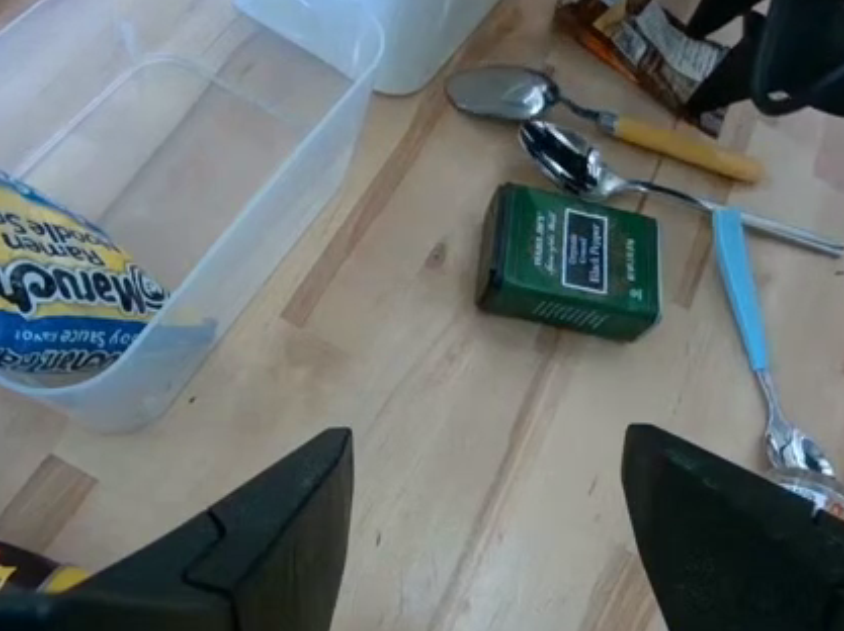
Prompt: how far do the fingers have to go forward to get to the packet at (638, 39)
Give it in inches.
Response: Roughly 13.3 inches.

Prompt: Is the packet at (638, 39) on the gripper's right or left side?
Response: For the packet at (638, 39), it's right.

